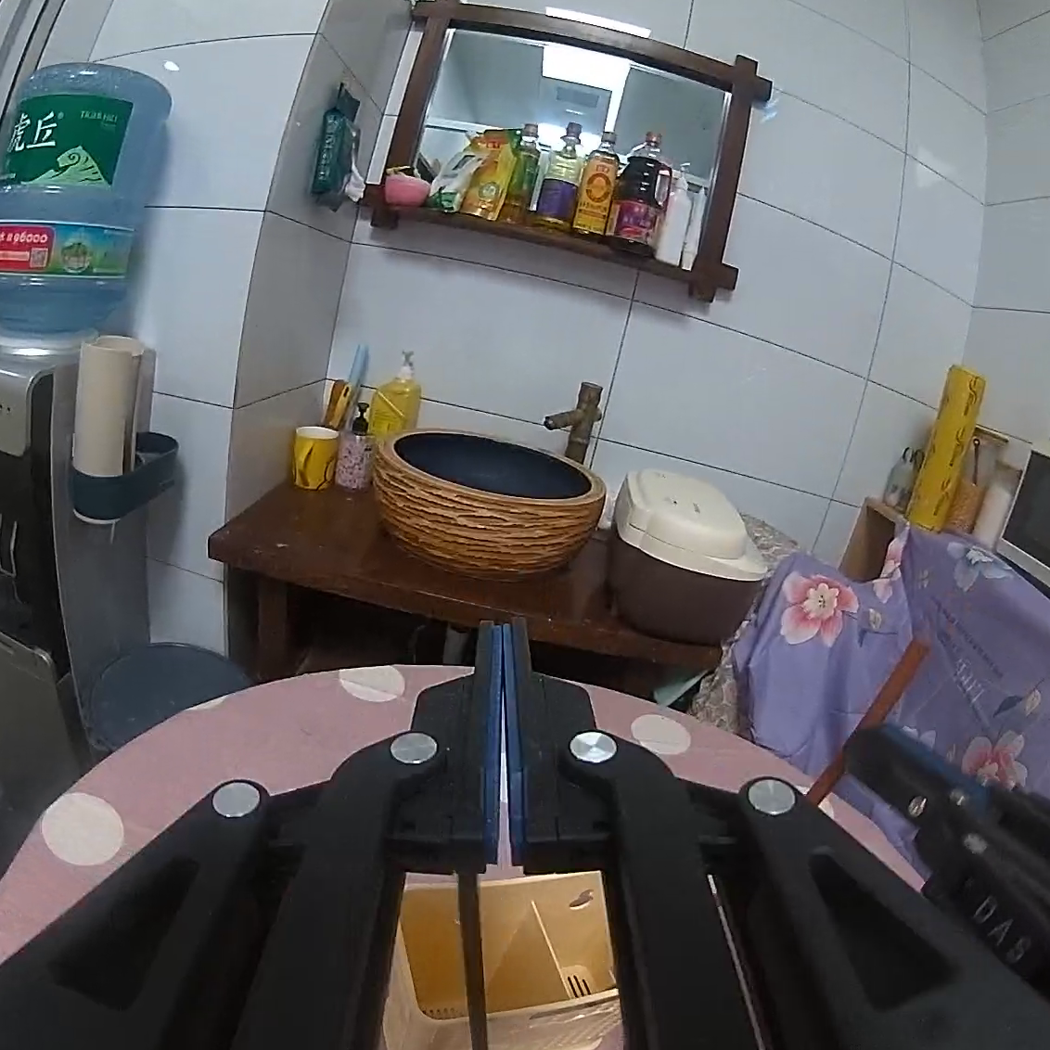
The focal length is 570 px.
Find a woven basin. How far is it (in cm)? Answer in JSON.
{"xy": [472, 502], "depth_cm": 78.5}
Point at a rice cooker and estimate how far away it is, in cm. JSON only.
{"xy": [688, 569], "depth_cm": 72.8}
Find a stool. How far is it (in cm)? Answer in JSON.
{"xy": [153, 682], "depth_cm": 78.0}
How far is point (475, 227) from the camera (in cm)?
103.7
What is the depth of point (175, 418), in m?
0.801
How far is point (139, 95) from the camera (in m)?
0.512
